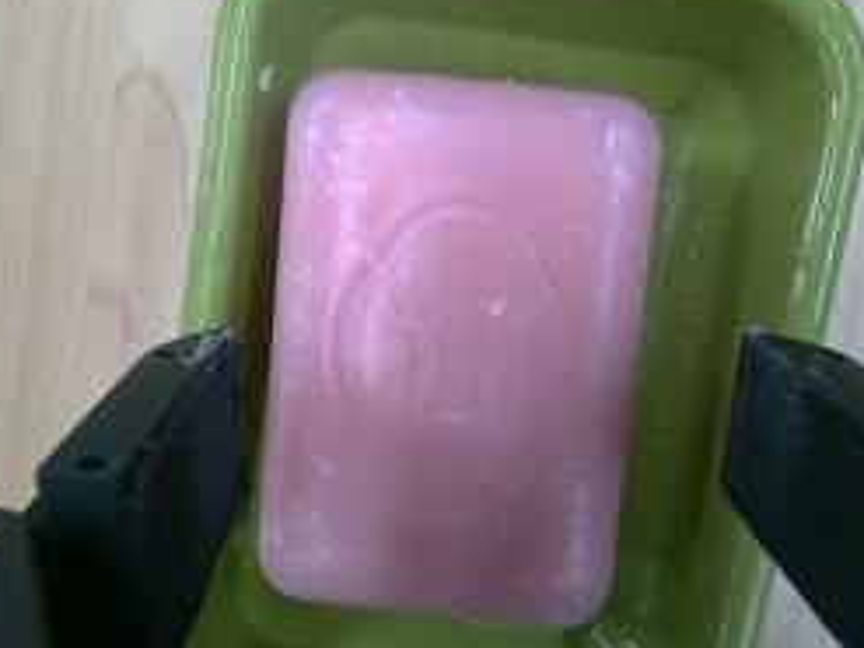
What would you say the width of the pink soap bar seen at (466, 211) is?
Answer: 5.0 centimetres
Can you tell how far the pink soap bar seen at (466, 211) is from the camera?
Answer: 10.2 centimetres
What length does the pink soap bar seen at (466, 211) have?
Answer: 7.4 centimetres
